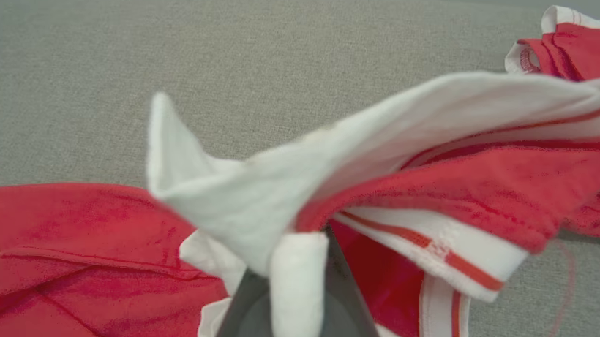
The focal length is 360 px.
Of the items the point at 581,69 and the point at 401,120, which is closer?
the point at 401,120

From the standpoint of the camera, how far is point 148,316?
0.20 metres

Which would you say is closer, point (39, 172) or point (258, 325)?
point (258, 325)

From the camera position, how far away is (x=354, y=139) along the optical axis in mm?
71

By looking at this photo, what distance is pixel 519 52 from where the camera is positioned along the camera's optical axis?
27.6cm

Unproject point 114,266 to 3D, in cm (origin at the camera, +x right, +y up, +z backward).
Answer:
(-10.9, -5.8, -20.2)

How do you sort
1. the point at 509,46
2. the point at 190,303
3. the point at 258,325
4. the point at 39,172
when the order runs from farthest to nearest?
the point at 509,46 → the point at 39,172 → the point at 190,303 → the point at 258,325

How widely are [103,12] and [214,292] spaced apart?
334 mm

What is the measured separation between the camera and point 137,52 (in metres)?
0.33

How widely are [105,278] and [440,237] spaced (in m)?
0.20

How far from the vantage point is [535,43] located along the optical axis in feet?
0.85

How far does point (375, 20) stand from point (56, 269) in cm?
32.9

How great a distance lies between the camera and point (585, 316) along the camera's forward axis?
0.20m

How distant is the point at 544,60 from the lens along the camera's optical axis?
247 millimetres

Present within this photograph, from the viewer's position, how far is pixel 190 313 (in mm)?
203

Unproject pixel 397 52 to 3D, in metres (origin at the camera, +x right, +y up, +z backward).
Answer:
(0.083, 0.099, -0.318)

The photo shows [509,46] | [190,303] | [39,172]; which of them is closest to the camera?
[190,303]

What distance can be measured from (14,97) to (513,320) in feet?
1.39

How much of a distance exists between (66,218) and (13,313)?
6.6 centimetres

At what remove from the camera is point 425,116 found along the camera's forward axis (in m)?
0.07

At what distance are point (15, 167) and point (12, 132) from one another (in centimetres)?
3.9

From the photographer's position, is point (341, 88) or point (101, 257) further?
point (341, 88)

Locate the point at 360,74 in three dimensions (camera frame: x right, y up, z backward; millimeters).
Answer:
(49, 77, -304)
